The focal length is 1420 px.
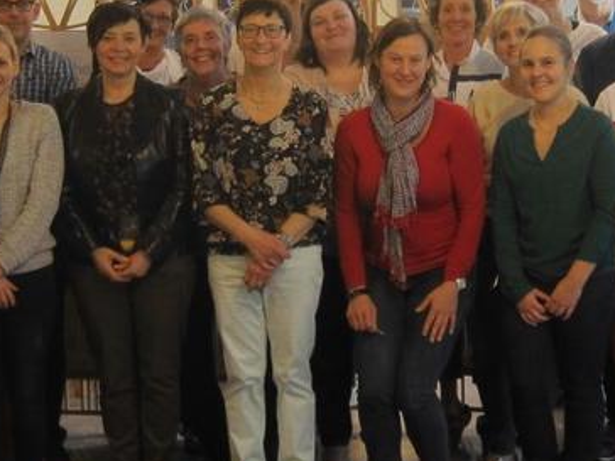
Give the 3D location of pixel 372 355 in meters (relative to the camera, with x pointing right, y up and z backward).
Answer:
(0.17, -0.34, -3.81)

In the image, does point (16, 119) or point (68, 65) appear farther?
point (68, 65)

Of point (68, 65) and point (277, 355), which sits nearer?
point (277, 355)

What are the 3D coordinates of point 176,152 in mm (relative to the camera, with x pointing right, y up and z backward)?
(-351, 209, -3879)

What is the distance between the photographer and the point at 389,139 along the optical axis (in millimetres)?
3697

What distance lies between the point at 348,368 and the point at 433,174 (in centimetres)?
85

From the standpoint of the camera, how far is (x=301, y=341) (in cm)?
385

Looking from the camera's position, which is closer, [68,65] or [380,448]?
[380,448]

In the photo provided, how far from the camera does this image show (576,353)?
3.77 metres

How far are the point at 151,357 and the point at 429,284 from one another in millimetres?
793

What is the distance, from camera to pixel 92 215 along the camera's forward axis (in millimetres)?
3878

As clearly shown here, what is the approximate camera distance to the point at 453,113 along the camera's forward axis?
373cm

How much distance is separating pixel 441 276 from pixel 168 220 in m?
0.75

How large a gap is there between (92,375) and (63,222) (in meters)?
0.85

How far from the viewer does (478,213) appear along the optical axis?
375 cm

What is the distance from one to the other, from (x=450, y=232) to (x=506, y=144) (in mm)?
285

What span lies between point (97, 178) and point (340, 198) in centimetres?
65

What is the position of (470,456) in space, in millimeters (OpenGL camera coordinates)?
(536, -744, -4639)

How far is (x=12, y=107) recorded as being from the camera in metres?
3.85

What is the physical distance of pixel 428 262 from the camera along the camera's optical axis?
12.3 ft

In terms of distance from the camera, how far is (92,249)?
386 cm
